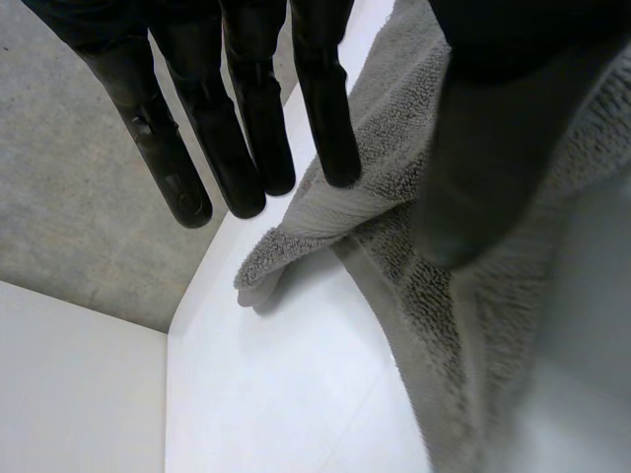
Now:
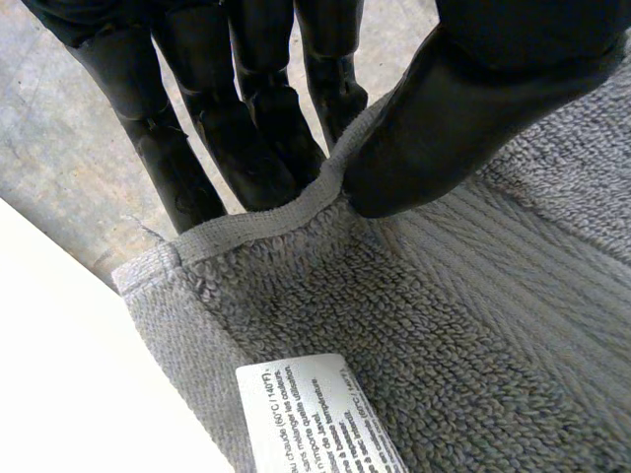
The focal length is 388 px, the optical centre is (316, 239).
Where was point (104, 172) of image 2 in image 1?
[66, 231]
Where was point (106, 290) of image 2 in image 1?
[106, 317]
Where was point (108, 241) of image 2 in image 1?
[92, 281]
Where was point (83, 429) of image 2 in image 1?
[121, 409]
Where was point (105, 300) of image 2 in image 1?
[107, 324]
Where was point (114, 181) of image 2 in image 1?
[77, 234]
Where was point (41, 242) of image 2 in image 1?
[41, 300]
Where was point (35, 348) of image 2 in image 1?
[67, 371]
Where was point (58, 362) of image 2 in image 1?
[88, 374]
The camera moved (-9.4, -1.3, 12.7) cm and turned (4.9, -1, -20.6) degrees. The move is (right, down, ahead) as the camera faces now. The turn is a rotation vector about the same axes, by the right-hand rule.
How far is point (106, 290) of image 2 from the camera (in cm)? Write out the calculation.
Same point in image 1: (106, 317)
Lens distortion: small
Corrected for the turn = (106, 317) rotated by (-4.9, 1, 20.6) degrees = (92, 272)
Shift in y = 272 - 290 = -18 px
Pixels from centre = 272 - 239 = 33 px
Depth = (focal length * move down - pixels from centre * move ahead) / shift = (388 * (-1.3) - 33 * 12.7) / (-18) = (-504.4 - 419.1) / (-18) = -923.5 / (-18) = 51.3 cm
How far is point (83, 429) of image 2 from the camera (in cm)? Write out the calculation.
Same point in image 1: (121, 409)
Lens distortion: small
Corrected for the turn = (121, 409) rotated by (-4.9, 1, 20.6) degrees = (69, 366)
Shift in y = 366 - 429 = -63 px
Pixels from centre = 366 - 239 = 127 px
Depth = (focal length * move down - pixels from centre * move ahead) / shift = (388 * (-1.3) - 127 * 12.7) / (-63) = (-504.4 - 1612.9) / (-63) = -2117.3 / (-63) = 33.6 cm
